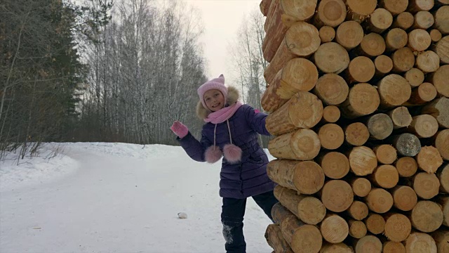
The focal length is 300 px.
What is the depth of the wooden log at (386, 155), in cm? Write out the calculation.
Opposite edges: (375, 154), (397, 154)
True size ≈ 11.9 cm
Size in the image = 397 - 375 = 22 px
Depth = focal length * true size / size in the image = 300 * 11.9 / 22 = 162.3 cm
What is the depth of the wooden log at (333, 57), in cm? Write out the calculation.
Opposite edges: (313, 57), (349, 57)
True size ≈ 19.6 cm
Size in the image = 349 - 313 = 36 px
Depth = focal length * true size / size in the image = 300 * 19.6 / 36 = 163.3 cm
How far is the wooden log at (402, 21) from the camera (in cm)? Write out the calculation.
Opposite edges: (393, 21), (413, 21)
True size ≈ 11.5 cm
Size in the image = 413 - 393 = 20 px
Depth = focal length * true size / size in the image = 300 * 11.5 / 20 = 172.5 cm
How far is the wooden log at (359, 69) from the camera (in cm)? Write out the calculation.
Opposite edges: (344, 71), (375, 71)
True size ≈ 16.8 cm
Size in the image = 375 - 344 = 31 px
Depth = focal length * true size / size in the image = 300 * 16.8 / 31 = 162.6 cm
